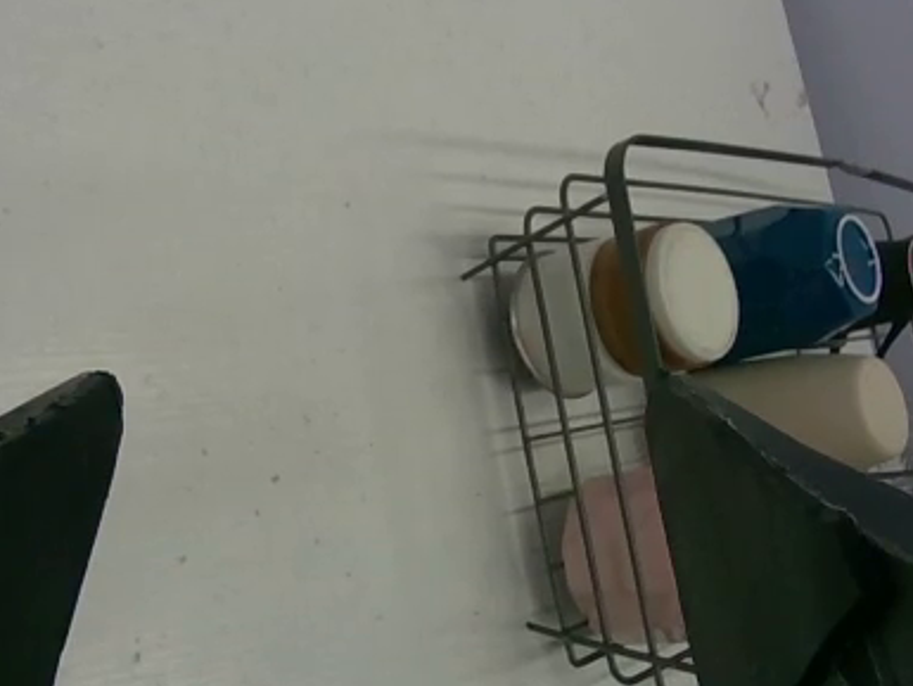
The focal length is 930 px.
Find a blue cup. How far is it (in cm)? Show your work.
Pixel: (802, 262)
Edge pixels: (781, 207), (808, 344)
Size in the image = √((808 − 781)² + (344 − 207)²) = 140 px
Real size ≈ 7.4 cm
Distance = focal length × real size ÷ size in the image = 930 × 7.4 ÷ 140 = 49.2 cm
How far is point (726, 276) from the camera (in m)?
0.44
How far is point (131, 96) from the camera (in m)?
0.38
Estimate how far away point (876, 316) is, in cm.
63.1
